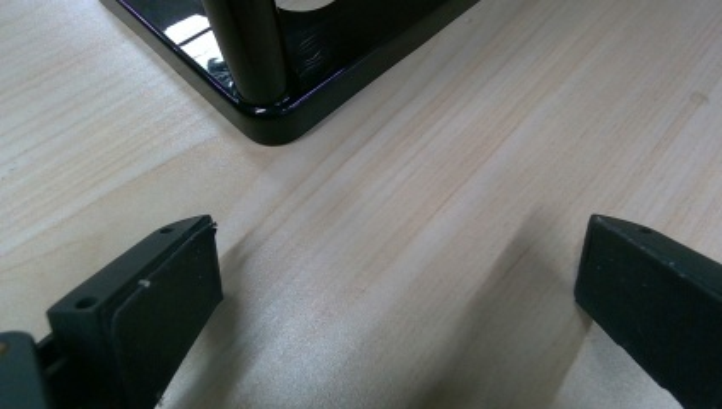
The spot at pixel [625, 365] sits 90 millimeters from the camera.
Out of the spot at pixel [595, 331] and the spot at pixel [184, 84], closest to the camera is the spot at pixel [595, 331].
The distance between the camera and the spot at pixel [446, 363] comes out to 90 millimeters.
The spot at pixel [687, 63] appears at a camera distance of 134 millimeters.
